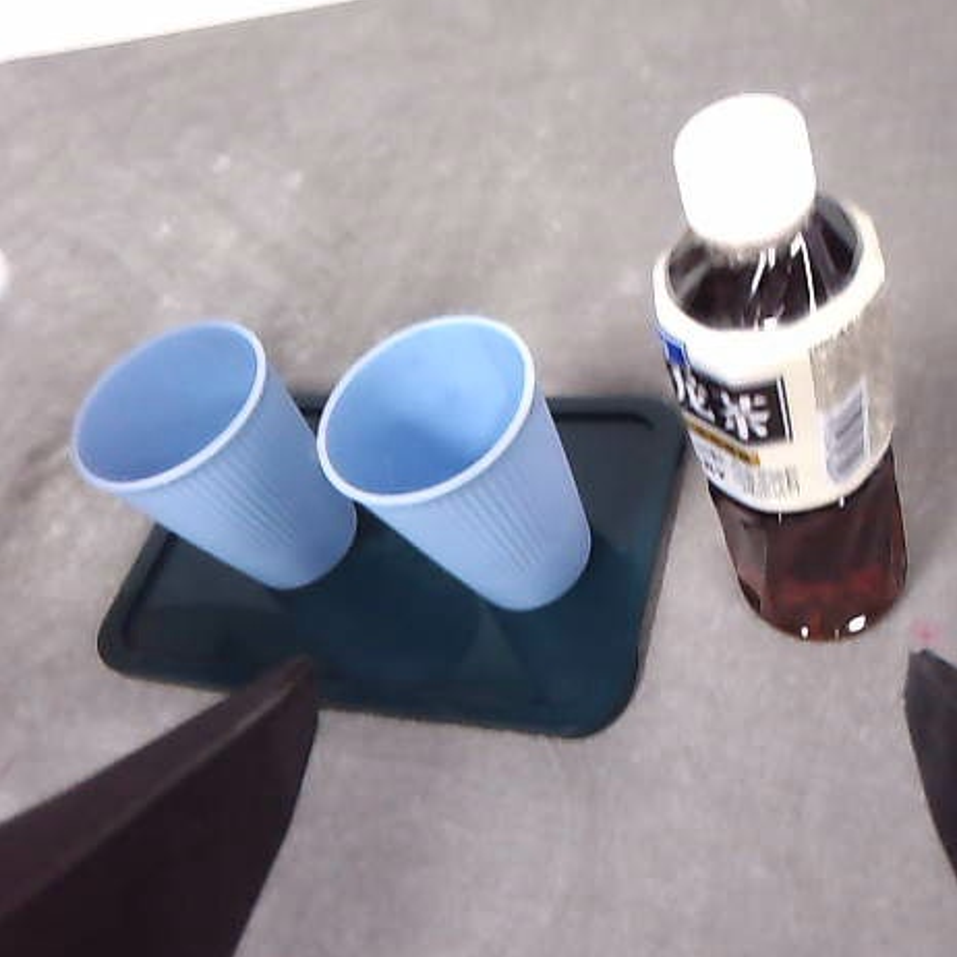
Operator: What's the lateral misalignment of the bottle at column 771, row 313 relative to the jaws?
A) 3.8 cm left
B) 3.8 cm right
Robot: B)
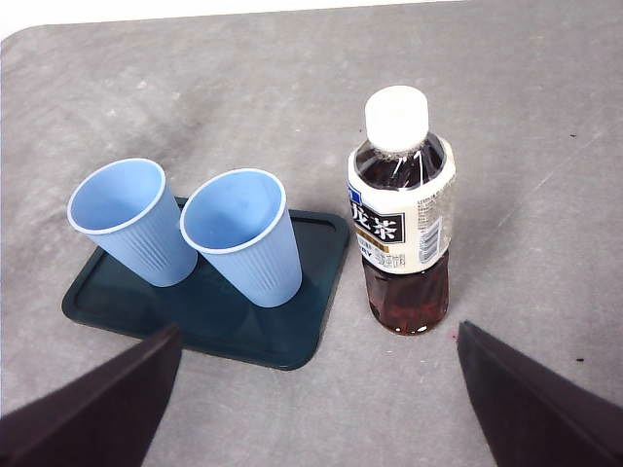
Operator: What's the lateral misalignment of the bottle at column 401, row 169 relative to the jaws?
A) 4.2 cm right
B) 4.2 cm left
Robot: A)
